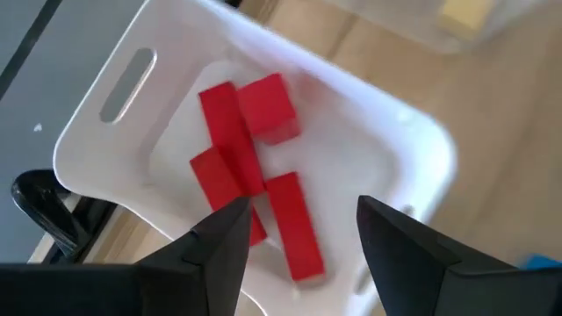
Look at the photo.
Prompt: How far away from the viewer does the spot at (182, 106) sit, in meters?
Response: 0.244 m

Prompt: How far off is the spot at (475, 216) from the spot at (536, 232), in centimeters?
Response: 4.1 cm

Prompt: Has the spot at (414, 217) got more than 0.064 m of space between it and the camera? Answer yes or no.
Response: yes

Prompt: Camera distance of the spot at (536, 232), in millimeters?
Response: 201 mm

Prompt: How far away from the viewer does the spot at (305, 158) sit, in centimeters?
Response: 22.6 cm

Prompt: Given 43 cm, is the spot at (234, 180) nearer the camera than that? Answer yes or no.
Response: yes

